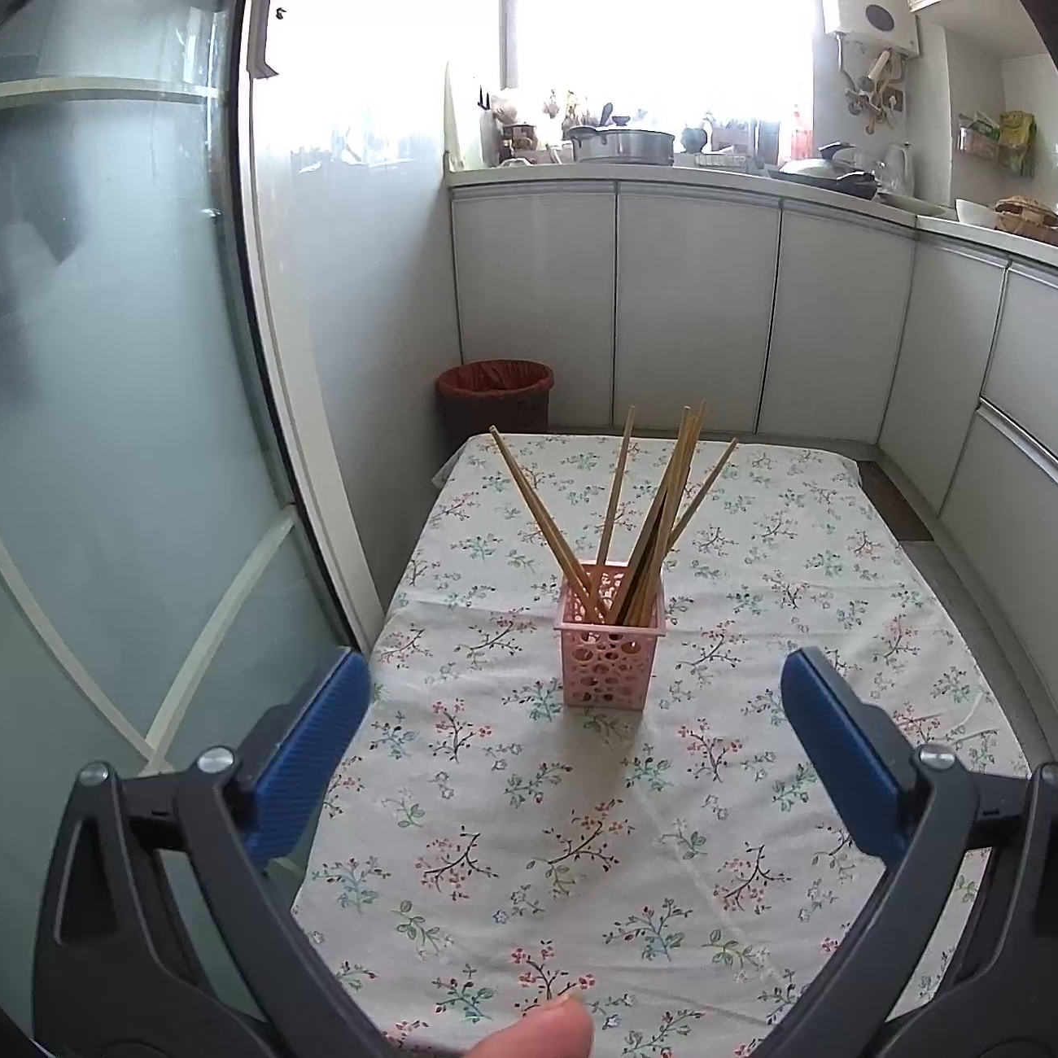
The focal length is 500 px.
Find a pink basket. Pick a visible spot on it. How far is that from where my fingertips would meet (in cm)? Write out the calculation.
Where the fingertips would meet: pixel (572, 643), depth ≈ 13.1 cm
Pink basket: pixel (606, 659), depth ≈ 35.8 cm
Forward = object depth - fingertip depth = 35.8 - 13.1 = 22.7 cm
Right of the fingertips ≈ 2.5 cm
Down from the fingertips ≈ 7.3 cm
Distance = √(forward² + right² + down²) = √(22.7² + 2.5² + 7.3²) = 24.0 cm
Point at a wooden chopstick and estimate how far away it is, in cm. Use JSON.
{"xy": [593, 604], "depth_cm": 38.7}
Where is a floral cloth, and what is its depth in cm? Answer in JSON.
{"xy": [512, 850], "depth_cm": 28.5}
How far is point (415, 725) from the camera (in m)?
0.368
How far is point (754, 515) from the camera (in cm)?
60.7
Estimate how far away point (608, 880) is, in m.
0.265
